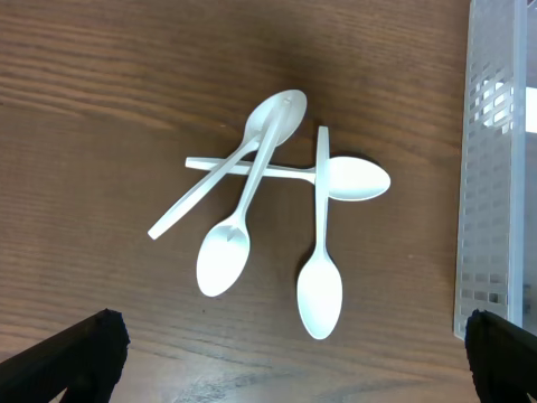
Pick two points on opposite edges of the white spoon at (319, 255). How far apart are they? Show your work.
Physical size: about 16.7 cm
Edges: (319, 129), (319, 338)
Size in the image = 338 - 129 = 209 px
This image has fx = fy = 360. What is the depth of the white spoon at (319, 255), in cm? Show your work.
Distance from the camera = focal length * physical size / size in the image = 360 * 16.7 / 209 = 28.8 cm
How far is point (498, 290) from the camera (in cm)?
24.4
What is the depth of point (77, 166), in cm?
29.1
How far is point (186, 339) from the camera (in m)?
0.279
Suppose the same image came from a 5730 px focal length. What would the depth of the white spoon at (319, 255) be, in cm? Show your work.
Distance from the camera = focal length * physical size / size in the image = 5730 * 16.7 / 209 = 457.9 cm
